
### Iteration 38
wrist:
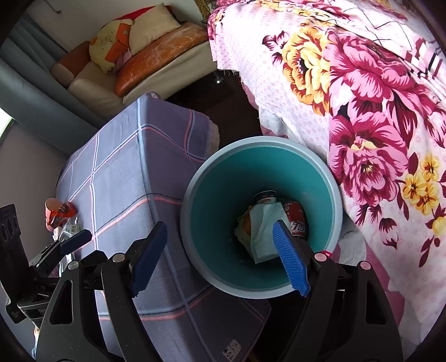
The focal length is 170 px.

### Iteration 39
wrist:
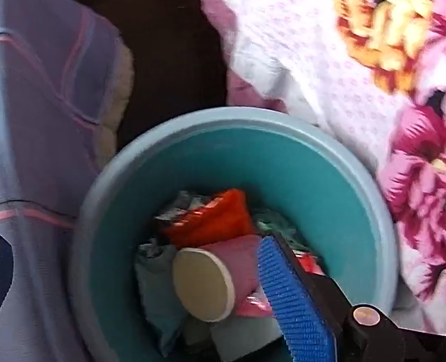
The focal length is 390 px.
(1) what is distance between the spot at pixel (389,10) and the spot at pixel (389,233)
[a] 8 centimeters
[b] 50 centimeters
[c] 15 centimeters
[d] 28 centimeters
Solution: c
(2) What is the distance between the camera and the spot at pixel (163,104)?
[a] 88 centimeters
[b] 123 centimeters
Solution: a
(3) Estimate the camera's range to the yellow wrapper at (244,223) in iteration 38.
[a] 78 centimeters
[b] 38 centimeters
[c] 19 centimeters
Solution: b
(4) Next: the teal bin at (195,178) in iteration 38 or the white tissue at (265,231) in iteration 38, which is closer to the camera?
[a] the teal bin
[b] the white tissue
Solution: a
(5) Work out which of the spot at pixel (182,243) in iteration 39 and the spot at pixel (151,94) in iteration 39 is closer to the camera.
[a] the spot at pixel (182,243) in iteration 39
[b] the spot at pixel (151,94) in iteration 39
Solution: a
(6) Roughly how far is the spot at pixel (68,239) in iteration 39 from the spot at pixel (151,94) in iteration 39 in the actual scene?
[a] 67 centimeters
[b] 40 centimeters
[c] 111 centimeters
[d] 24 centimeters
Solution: a
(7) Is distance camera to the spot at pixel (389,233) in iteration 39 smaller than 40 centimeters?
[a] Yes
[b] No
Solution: a
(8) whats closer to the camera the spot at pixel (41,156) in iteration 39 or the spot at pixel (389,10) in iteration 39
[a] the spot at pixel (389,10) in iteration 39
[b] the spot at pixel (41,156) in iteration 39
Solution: a
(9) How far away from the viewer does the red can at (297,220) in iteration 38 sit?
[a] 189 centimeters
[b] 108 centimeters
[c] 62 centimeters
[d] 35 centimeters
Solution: d
